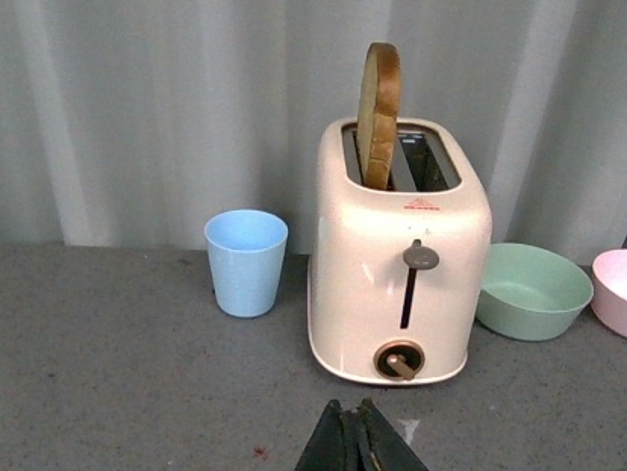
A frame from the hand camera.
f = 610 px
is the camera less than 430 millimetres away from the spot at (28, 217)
no
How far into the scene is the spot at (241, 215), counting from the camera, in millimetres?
about 598 millimetres
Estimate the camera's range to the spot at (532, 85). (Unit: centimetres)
about 59.4 centimetres
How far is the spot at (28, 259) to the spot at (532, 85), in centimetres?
about 55.2 centimetres
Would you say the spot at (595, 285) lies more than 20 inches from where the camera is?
yes
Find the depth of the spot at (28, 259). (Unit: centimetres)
about 65.6 centimetres
